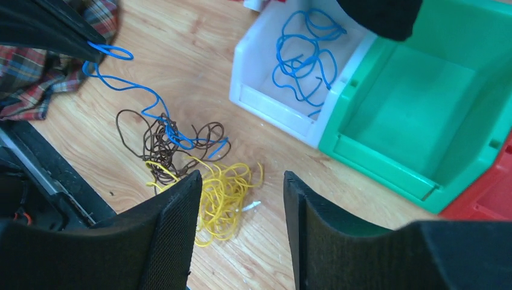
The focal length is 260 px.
Operator: With 12 o'clock as straight ahead, which is closer to the direction of the green bin at column 420, row 123 for a viewer in front of the camera looking back at it: 9 o'clock or 3 o'clock?
Robot: 9 o'clock
Operator: If only the right half of the picture were blacked out, would the green bin at column 420, row 123 be mostly blacked out too?
Robot: Yes
Operator: Compared with panning right, does panning the camera left carry less or more chance of the plaid cloth at column 40, row 72 blocking the middle of the view?
Robot: More
